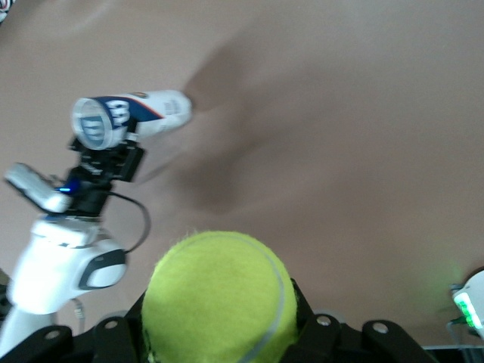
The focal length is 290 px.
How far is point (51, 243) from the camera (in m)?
0.358
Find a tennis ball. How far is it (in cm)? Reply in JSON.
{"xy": [221, 304], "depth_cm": 10.8}
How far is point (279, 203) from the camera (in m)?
0.676
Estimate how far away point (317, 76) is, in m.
0.527
